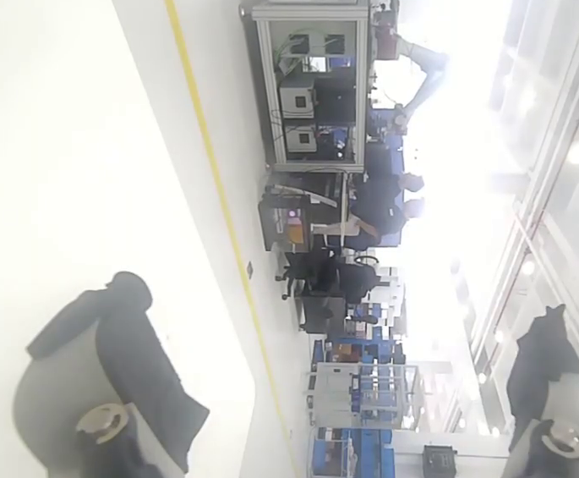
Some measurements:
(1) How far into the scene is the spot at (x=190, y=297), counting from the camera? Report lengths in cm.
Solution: 60.7 centimeters
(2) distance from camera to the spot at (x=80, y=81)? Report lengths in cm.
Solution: 41.9 centimeters
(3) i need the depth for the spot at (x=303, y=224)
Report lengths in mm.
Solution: 3436 millimeters
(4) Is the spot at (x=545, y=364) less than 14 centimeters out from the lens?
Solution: Yes
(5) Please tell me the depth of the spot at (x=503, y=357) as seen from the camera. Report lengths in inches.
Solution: 239.1 inches
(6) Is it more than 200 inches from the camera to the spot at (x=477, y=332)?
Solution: Yes
